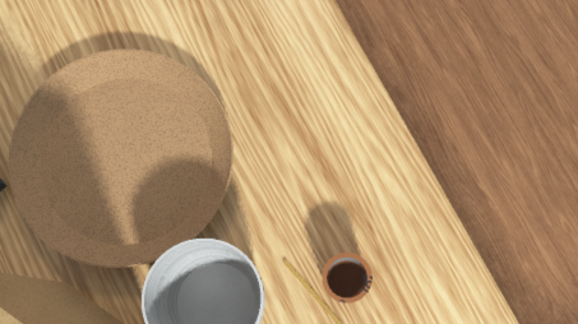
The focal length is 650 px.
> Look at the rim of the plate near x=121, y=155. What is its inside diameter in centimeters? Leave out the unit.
18.4
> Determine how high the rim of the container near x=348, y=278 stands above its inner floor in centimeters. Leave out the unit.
3.3
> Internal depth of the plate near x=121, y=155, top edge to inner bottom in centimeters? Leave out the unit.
1.5
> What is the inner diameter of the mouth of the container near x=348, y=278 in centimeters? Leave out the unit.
3.1
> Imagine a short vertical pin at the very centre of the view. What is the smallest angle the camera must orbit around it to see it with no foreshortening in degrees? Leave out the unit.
76
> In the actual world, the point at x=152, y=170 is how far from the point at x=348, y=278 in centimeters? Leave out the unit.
19.0
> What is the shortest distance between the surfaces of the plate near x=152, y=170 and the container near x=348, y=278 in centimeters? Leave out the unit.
10.0
